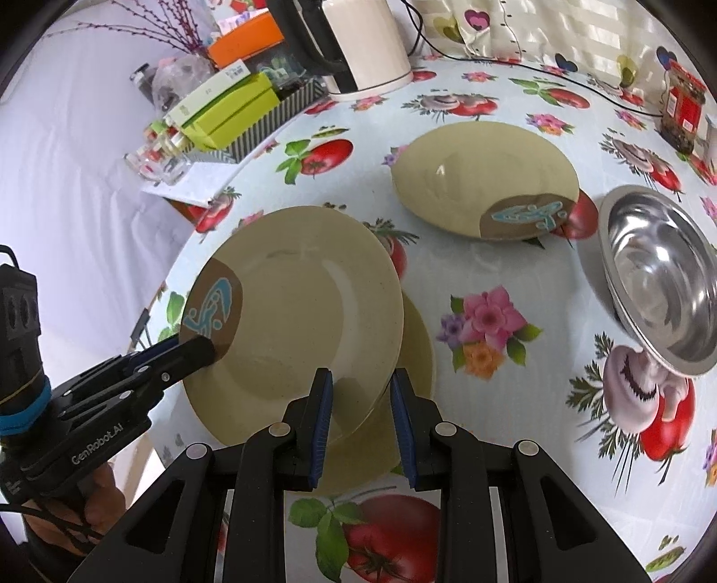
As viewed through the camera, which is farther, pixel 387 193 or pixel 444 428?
pixel 387 193

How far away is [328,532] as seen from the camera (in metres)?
0.124

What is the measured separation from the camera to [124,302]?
0.814 m

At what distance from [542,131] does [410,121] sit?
5.87 inches

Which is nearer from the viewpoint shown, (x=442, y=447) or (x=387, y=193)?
(x=442, y=447)

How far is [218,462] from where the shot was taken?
65mm

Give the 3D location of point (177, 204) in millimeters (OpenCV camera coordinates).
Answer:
(-681, -380, 833)

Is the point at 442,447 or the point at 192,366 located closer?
the point at 442,447

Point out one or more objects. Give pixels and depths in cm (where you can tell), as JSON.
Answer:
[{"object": "beige plate", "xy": [304, 286], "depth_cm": 15.9}, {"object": "steel bowl", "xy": [659, 278]}, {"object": "white kettle", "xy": [367, 45]}]

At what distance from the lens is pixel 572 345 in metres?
0.122

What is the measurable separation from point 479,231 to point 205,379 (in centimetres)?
19.3

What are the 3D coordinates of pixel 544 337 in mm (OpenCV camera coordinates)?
(107, 19, 131)

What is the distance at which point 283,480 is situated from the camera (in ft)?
0.209

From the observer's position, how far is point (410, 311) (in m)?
0.162

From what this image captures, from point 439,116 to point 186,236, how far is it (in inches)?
41.79

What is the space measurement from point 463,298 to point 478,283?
0.014m

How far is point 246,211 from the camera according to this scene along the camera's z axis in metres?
0.288

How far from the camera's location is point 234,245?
0.564 ft
